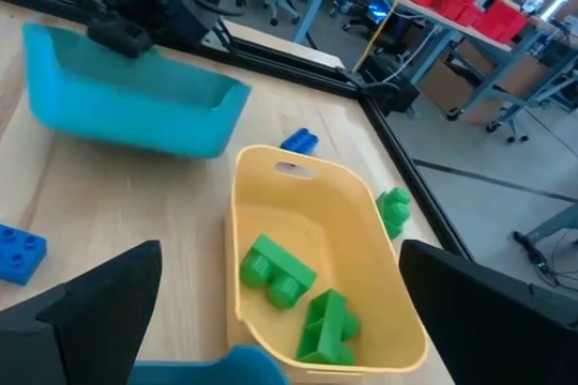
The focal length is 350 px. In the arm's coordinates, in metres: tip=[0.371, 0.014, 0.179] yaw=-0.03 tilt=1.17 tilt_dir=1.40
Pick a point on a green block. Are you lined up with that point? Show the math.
Green block: pixel (271, 267)
Going straight down, the gripper lands: below the image
Offset right in the image: about 0.062 m
Offset up in the image: about 0.103 m
Image right, in the arm's axes = (cos(yaw), sin(yaw)) = (cos(-0.03), sin(-0.03)) = (1.000, -0.030)
Image up, in the arm's axes = (-sin(yaw), cos(yaw)) = (0.030, 1.000)
Move = offset right * image right + offset up * image up = 0.062 * (1.000, -0.030) + 0.103 * (0.030, 1.000) = (0.065, 0.101) m
Target = tip + move = (0.371, 0.014) + (0.065, 0.101) = (0.436, 0.115) m
Distance to move = sqrt(0.065^2 + 0.101^2) = 0.120 m
Lined up (within 0.02 m)? 0.120 >= 0.02, so no
